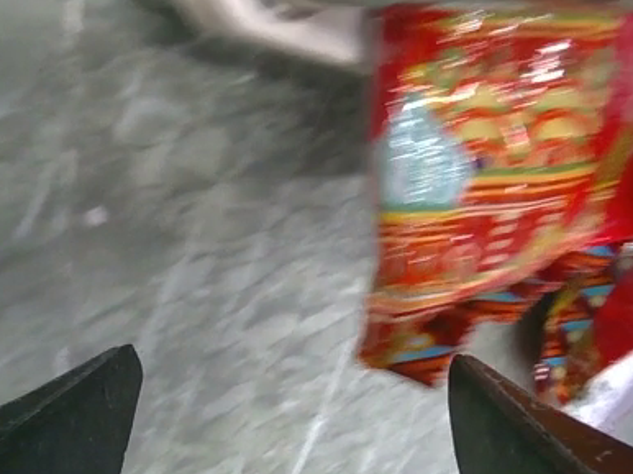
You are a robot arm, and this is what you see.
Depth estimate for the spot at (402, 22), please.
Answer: 13.5 centimeters from the camera.
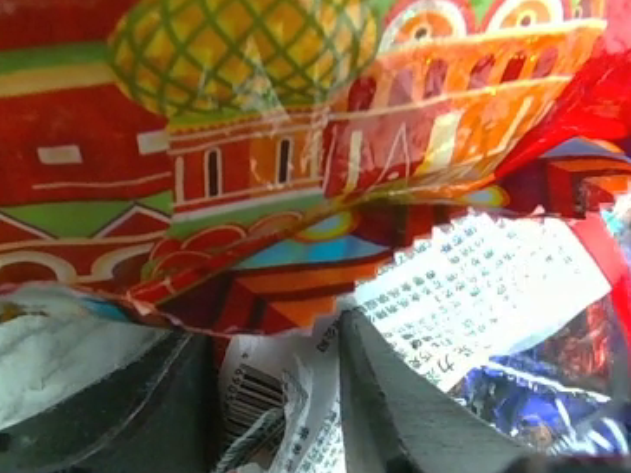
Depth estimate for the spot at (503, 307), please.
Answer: 14.2 centimeters from the camera.
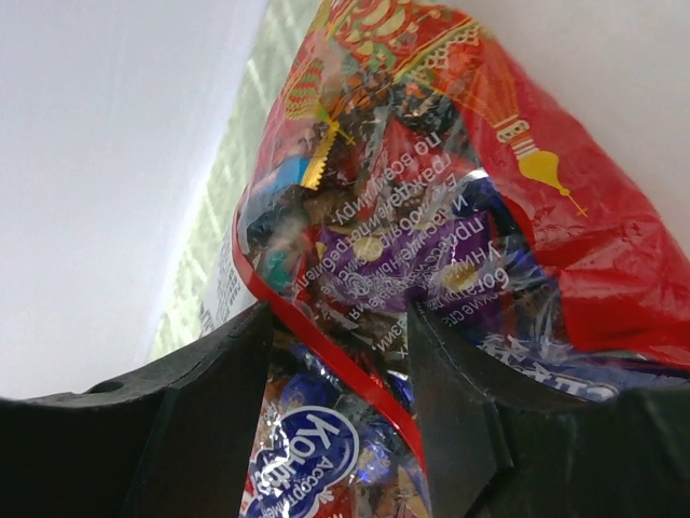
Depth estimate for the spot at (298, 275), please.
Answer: 14.0 centimeters from the camera.
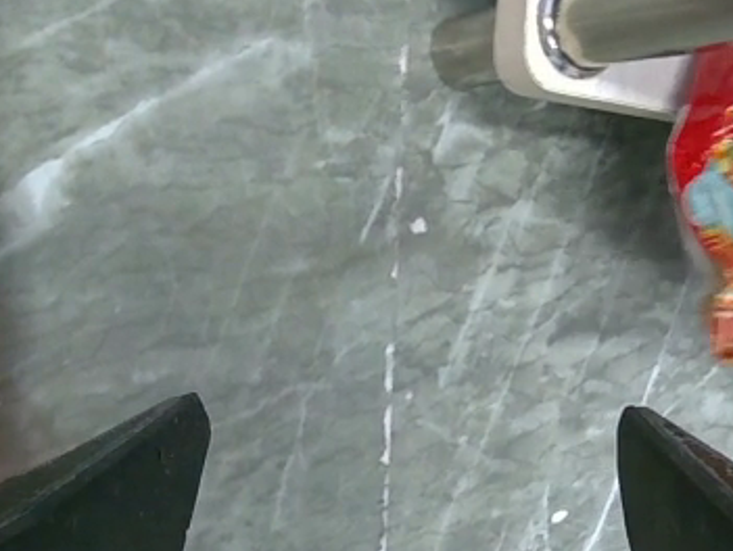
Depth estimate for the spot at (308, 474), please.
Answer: 28.1 centimeters from the camera.
